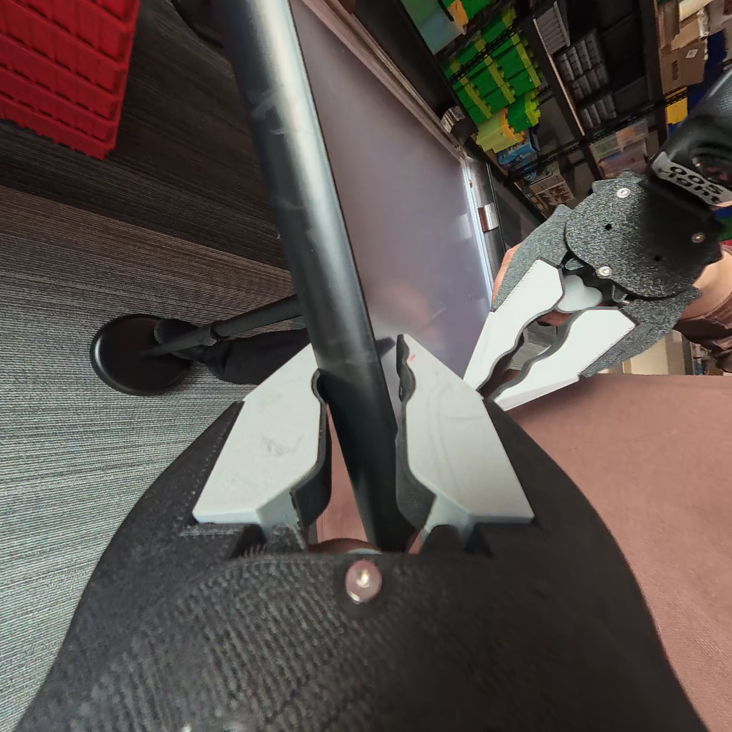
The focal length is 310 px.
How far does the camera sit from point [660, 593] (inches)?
About 7.3 in
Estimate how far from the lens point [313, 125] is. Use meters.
About 0.086 m
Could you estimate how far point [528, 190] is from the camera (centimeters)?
About 314.0 cm
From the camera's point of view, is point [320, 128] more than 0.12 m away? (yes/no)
No
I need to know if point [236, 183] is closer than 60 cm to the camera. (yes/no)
No
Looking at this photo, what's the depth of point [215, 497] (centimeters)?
About 6.6 cm
